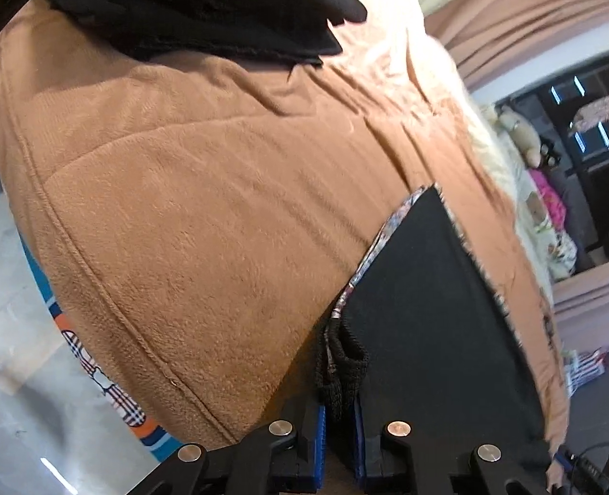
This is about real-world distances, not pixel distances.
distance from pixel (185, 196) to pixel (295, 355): 89 mm
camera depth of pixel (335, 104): 298 mm
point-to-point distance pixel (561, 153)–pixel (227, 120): 2622 mm
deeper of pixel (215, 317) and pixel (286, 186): pixel (286, 186)
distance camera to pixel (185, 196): 127 mm
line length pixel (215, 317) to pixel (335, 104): 271 mm
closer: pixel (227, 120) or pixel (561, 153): pixel (227, 120)
